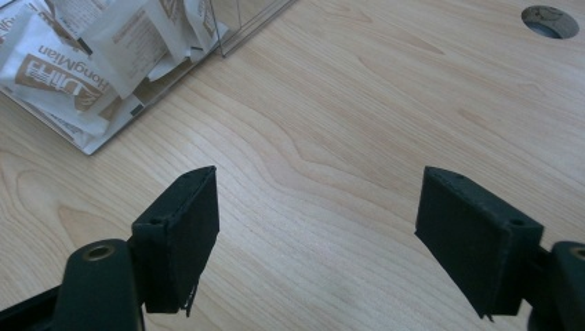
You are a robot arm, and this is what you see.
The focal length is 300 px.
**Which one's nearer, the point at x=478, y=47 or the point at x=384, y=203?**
the point at x=384, y=203

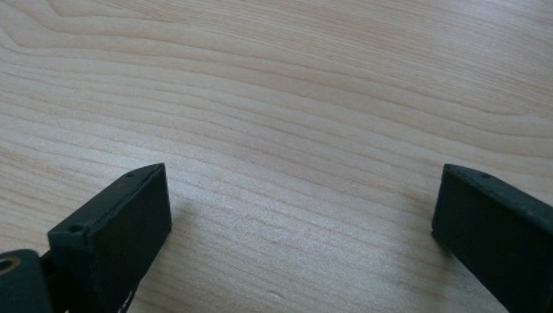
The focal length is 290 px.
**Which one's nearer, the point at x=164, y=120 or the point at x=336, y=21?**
the point at x=164, y=120

